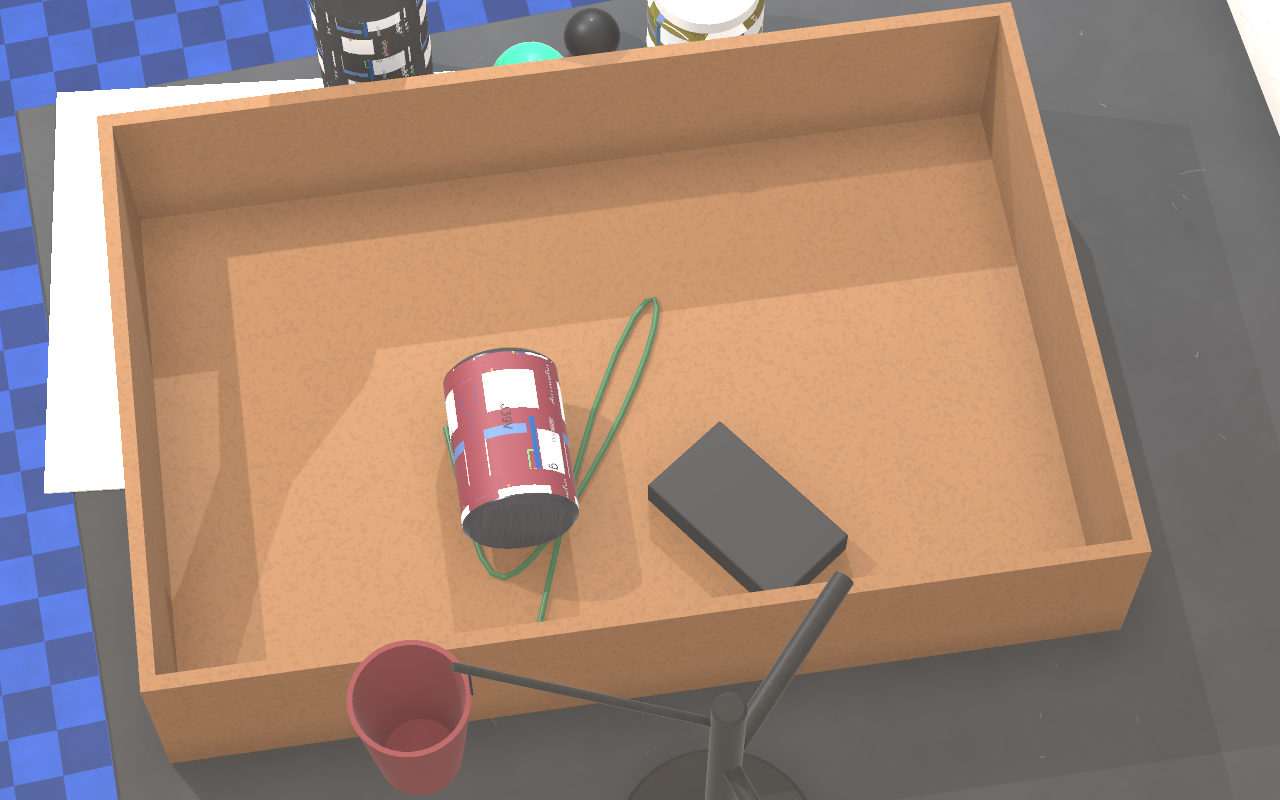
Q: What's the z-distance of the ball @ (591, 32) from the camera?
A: ~1.95 m
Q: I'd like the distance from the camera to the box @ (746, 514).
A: ~1.79 m
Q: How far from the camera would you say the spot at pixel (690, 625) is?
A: ~1.67 m
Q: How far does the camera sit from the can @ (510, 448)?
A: ~1.75 m
